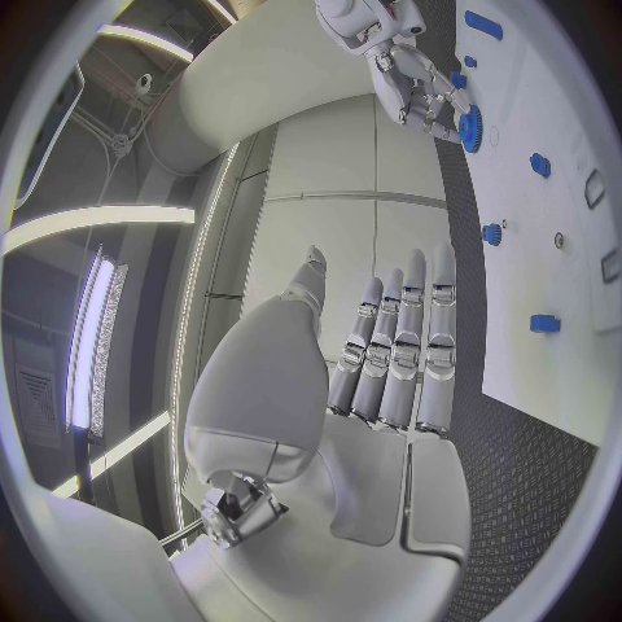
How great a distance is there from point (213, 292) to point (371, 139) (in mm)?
1644

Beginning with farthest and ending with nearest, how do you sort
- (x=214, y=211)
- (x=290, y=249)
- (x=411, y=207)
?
(x=214, y=211) > (x=290, y=249) > (x=411, y=207)

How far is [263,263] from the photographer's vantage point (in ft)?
3.774

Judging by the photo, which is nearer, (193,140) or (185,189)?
(193,140)

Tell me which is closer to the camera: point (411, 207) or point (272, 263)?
point (411, 207)

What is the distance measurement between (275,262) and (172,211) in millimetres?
908

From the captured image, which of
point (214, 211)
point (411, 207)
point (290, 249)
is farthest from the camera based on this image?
point (214, 211)

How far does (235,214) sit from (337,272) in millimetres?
1163

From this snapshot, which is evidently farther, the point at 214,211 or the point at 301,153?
the point at 214,211

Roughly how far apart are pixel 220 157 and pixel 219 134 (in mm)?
305

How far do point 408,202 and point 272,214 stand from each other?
2.907ft

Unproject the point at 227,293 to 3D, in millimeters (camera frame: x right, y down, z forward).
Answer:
(-754, -140, 1448)

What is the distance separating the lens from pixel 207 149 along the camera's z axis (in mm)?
1123

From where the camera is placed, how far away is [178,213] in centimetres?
106.1

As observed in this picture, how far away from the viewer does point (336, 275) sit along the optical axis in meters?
0.970

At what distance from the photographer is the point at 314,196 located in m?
1.039

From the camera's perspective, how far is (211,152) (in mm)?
1167

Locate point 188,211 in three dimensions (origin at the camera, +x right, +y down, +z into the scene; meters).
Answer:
(-1.025, -0.672, 1.148)

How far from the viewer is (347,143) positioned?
95.8cm

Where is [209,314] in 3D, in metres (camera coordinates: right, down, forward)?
(-0.963, 0.008, 1.476)

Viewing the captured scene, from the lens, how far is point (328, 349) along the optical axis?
0.960 meters

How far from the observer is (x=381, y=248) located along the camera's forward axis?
888 millimetres

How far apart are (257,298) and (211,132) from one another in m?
1.143
